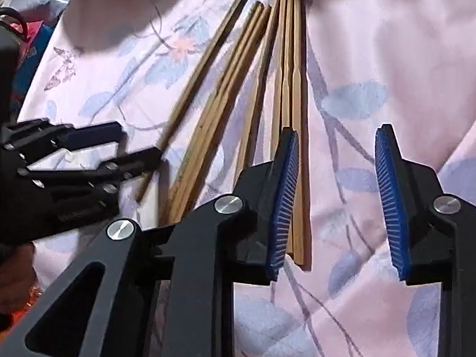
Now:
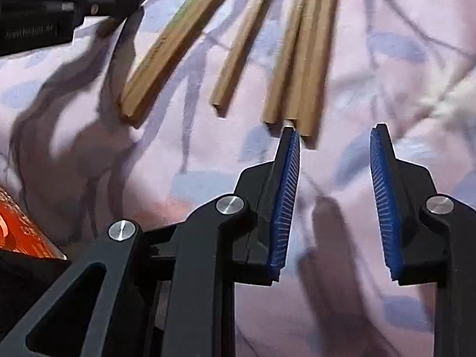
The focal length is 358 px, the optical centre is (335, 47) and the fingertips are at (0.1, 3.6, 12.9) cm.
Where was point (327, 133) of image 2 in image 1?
[316, 259]
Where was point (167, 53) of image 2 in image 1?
[182, 204]
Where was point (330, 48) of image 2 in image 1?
[306, 187]
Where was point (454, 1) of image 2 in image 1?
[404, 129]
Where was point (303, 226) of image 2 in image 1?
[309, 328]
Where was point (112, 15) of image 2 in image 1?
[140, 175]
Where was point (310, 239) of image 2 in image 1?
[315, 335]
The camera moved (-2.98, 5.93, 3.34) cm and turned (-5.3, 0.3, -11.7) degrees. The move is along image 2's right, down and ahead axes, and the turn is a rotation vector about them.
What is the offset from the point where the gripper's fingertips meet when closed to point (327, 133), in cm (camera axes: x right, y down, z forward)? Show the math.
In image 1: (316, 259)
Lens distortion: too large to triangulate
Depth ≈ 14.8 cm
Right of the camera = (x - centre x) * depth / focal length = (327 - 335) * 14.8 / 358 = -0.3 cm
Down from the camera = (y - centre y) * depth / focal length = (133 - 47) * 14.8 / 358 = 3.6 cm
From the fingertips = (right, down, depth) - fingertips = (-0.3, 3.6, 14.8) - (0.1, 3.6, 12.9) = (-0.4, 0.0, 1.9) cm
Between the fingers? no
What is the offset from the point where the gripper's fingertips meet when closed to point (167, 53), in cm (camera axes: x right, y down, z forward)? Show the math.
In image 1: (182, 204)
Lens distortion: too large to triangulate
Depth ≈ 18.0 cm
Right of the camera ≈ -9.2 cm
Down from the camera ≈ 0.4 cm
From the fingertips = (right, down, depth) - fingertips = (-9.2, 0.4, 18.0) - (0.1, 3.6, 12.9) = (-9.3, -3.2, 5.1) cm
Between the fingers? no
